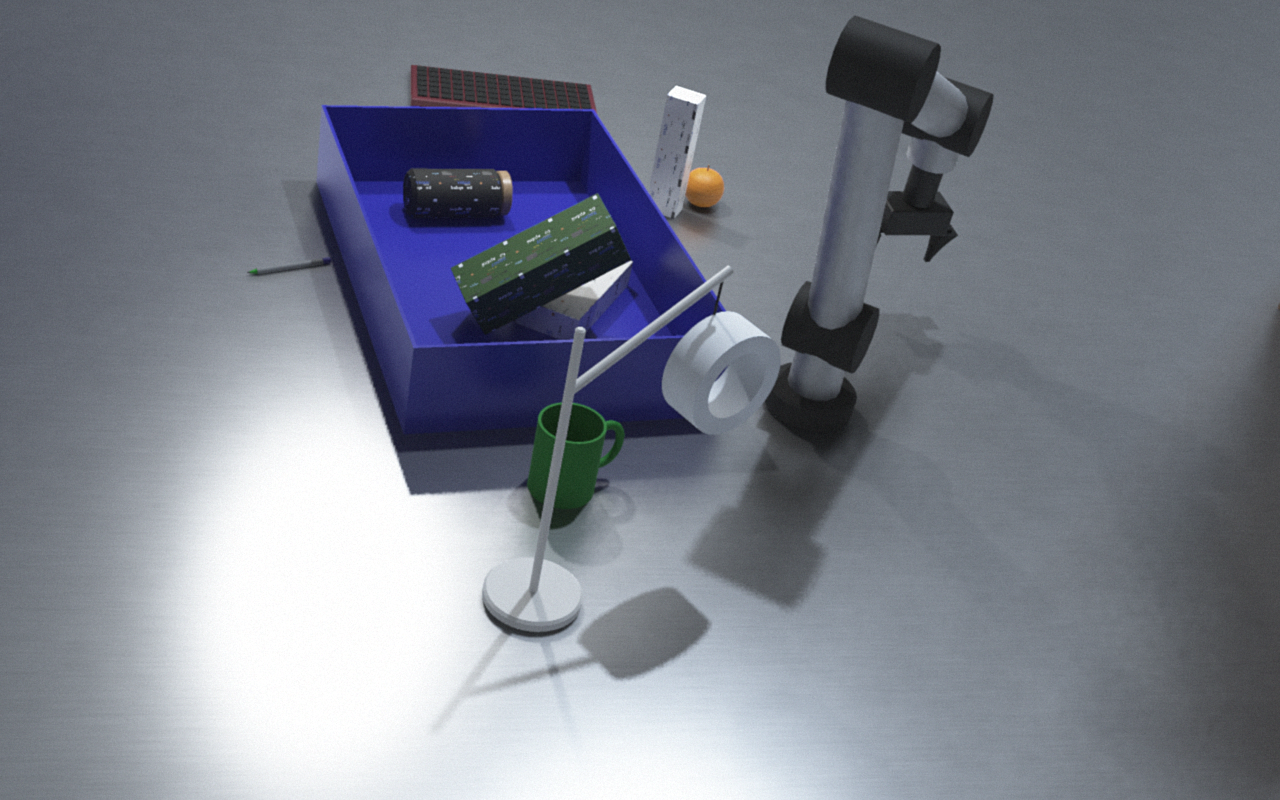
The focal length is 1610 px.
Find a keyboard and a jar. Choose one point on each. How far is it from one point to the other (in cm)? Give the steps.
Keyboard: pixel (494, 90), depth ~ 261.4 cm
Jar: pixel (457, 193), depth ~ 223.1 cm
Offset across the image ~ 21.7 cm
Depth offset = 261.4 - 223.1 = 38.3 cm
Total distance = sqrt(offset across the image**2 + depth offset**2) = sqrt(21.7**2 + 38.3**2) = 44.0 cm
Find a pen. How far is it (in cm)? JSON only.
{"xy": [291, 266], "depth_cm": 209.3}
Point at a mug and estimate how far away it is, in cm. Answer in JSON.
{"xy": [575, 454], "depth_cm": 174.8}
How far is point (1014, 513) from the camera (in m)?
1.933
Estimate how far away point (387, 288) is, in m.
1.895
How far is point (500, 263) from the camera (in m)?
2.008
